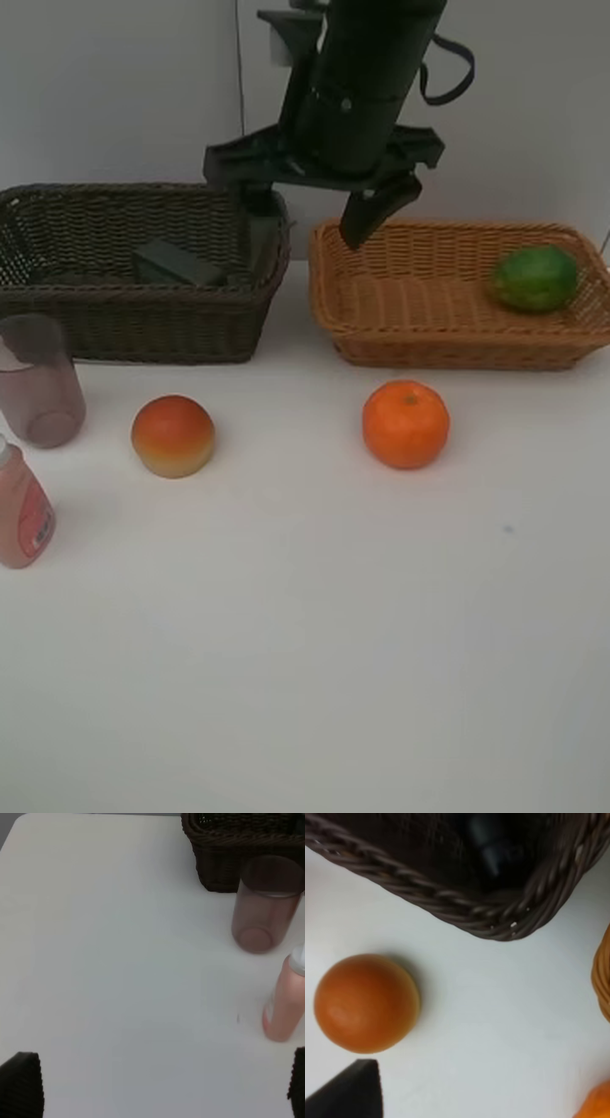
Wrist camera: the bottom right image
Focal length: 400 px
Measure the width of the peach-like fruit at (366, 1001) from the image.
[A] 1.2 inches
[B] 2.5 inches
[B] 2.5 inches
